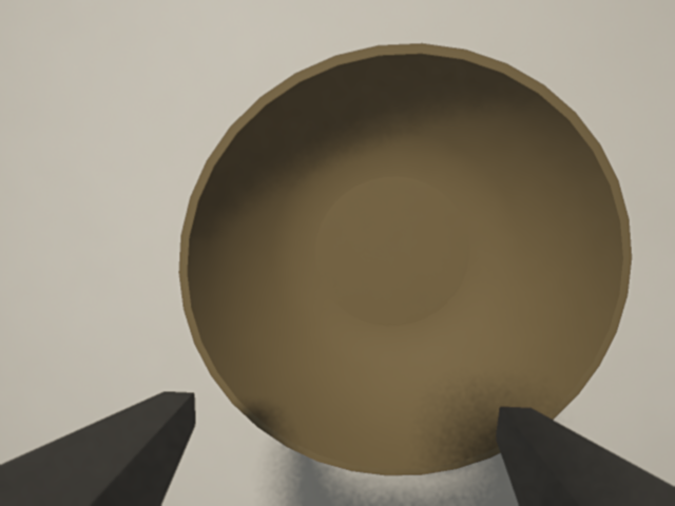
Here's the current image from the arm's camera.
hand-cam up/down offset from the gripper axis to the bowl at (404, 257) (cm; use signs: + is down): -2.5
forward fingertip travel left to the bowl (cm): 8.2
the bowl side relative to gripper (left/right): right
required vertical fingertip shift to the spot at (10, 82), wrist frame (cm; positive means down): -9.7
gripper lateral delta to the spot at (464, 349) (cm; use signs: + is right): 5.0
